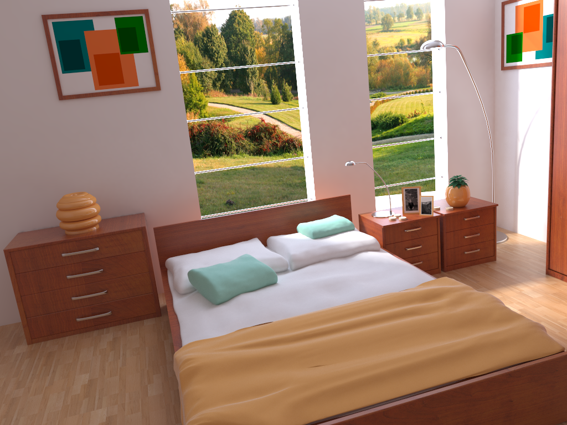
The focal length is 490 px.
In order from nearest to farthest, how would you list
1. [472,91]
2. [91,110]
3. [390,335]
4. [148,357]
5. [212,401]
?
[212,401] → [390,335] → [148,357] → [91,110] → [472,91]

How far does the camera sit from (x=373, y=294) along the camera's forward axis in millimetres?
2464

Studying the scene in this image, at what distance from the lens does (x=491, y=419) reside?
179 centimetres

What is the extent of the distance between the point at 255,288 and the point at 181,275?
458 mm

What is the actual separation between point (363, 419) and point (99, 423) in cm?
126

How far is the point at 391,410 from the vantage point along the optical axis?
1651 millimetres

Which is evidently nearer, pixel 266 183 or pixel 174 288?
pixel 174 288

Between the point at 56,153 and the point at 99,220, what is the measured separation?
547 millimetres

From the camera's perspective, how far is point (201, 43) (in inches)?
210

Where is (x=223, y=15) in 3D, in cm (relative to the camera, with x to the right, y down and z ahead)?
(-65, -214, 534)

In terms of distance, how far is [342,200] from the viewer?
361cm

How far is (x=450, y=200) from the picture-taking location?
3463mm

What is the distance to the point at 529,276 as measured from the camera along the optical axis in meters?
3.25

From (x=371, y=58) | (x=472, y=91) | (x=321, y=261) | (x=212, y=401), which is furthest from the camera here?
(x=371, y=58)

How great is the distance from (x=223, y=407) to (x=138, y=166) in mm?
2122

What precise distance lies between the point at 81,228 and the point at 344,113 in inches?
80.3

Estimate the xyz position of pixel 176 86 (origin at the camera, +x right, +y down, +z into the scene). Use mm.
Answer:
(-732, -864, 3353)

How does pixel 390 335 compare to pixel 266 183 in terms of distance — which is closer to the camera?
pixel 390 335

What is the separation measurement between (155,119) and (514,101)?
277 centimetres

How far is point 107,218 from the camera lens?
3394mm

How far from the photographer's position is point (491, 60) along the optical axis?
13.2 ft

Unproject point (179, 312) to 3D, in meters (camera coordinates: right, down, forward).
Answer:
(-0.54, 0.52, 2.55)

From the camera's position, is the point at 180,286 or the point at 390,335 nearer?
the point at 390,335
